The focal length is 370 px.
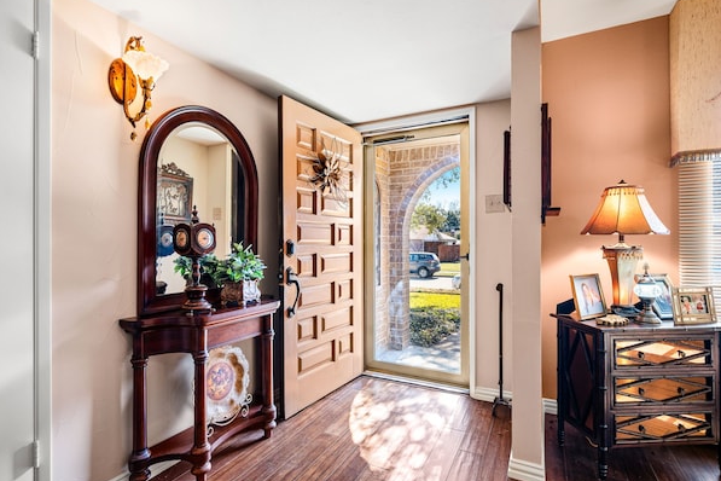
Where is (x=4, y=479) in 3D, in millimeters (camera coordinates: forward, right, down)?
(1346, -1326, 887)

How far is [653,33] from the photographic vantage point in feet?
7.75

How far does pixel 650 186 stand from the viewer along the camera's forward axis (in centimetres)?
236

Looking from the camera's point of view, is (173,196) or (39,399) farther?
(173,196)

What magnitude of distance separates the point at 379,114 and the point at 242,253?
174cm

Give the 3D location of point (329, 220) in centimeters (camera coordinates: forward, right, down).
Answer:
(297, -26, -16)

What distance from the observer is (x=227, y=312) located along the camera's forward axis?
78.0 inches

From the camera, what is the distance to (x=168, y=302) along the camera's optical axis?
1987 mm

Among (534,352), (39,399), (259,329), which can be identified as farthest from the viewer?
(259,329)

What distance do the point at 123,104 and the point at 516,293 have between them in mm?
2192

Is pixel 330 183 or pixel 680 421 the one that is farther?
pixel 330 183

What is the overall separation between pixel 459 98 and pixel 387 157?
87cm

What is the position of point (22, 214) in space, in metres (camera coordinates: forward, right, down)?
(1.40, -1.31, -0.10)

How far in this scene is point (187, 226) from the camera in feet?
6.20

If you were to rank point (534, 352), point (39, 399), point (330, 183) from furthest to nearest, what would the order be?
point (330, 183) → point (534, 352) → point (39, 399)

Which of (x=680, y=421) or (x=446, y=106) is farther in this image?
(x=446, y=106)

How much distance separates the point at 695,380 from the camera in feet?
6.47

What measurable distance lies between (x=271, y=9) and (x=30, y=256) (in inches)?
58.1

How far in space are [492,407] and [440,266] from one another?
45.4 inches

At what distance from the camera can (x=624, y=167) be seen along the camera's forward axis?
2.42 meters

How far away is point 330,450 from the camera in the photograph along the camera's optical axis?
7.09 ft

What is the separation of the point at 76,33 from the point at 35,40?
0.75 ft

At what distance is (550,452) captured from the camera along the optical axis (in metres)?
2.16
